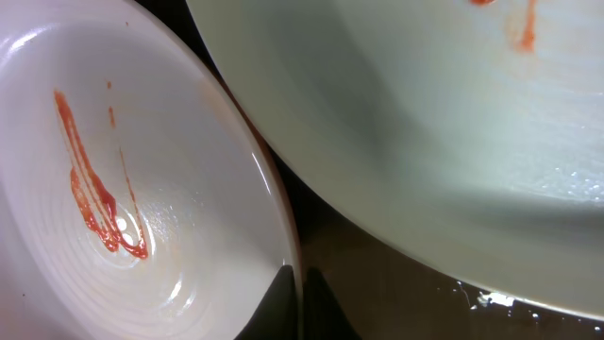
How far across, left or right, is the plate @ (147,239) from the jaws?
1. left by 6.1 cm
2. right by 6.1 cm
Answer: 1
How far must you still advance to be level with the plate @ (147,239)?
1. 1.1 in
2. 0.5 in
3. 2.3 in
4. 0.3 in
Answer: 1
